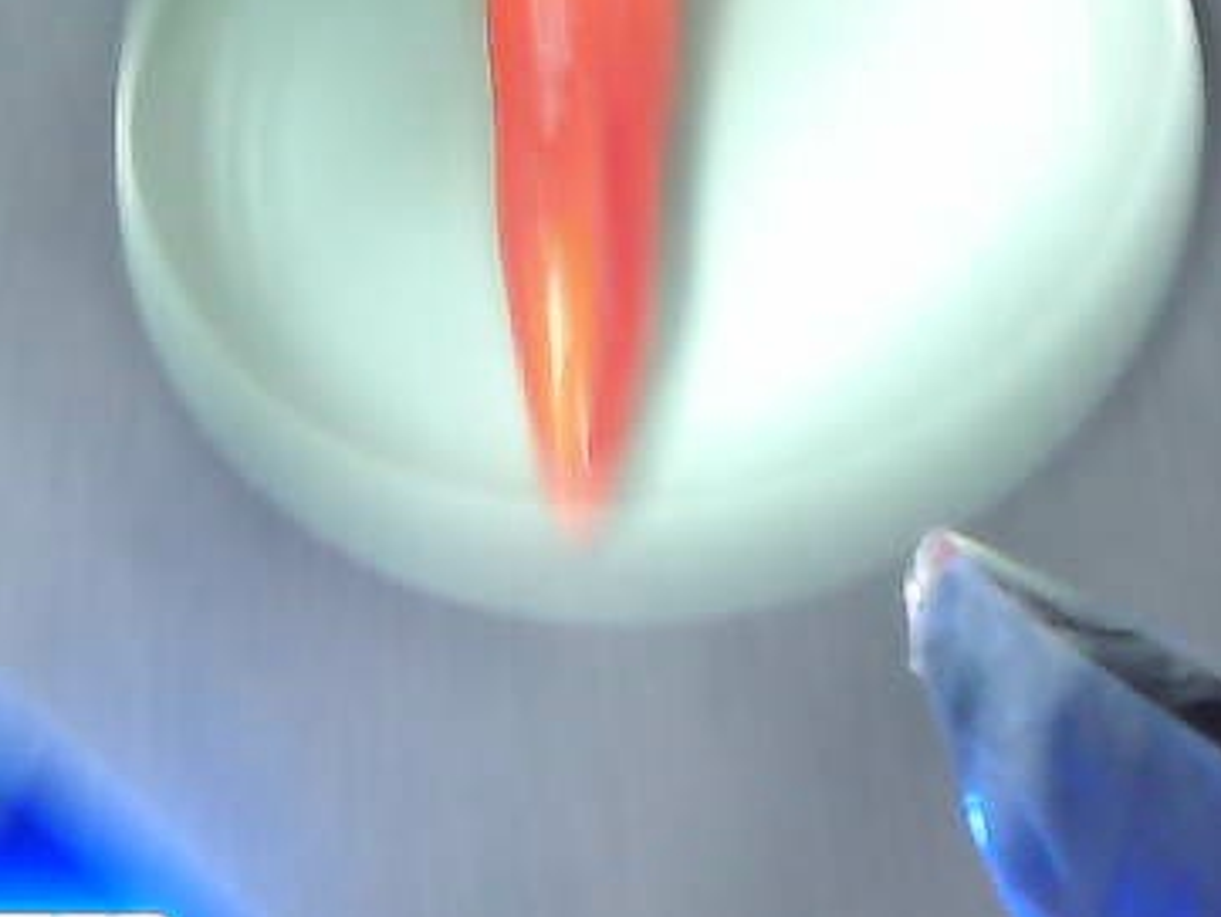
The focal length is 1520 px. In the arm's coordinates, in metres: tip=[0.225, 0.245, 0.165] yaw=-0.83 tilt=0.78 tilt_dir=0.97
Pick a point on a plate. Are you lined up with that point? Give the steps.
Plate: pixel (918, 153)
Where the gripper would land, going straight down: (576, 741)
Offset right in the picture ≈ 0.069 m
Offset up in the picture ≈ 0.105 m
Picture right, in the arm's axes = (cos(yaw), sin(yaw)) = (cos(-0.83), sin(-0.83)) = (0.675, -0.738)
Picture up, in the arm's axes = (-sin(yaw), cos(yaw)) = (0.738, 0.675)
Move = offset right · picture right + offset up · picture up = 0.069 · (0.675, -0.738) + 0.105 · (0.738, 0.675) = (0.124, 0.020) m
Target = tip + move = (0.225, 0.245) + (0.124, 0.020) = (0.349, 0.265) m
Length of the move = √(0.124² + 0.020²) = 0.126 m
Lined up (within 0.02 m)? 0.126 ≥ 0.02, so no
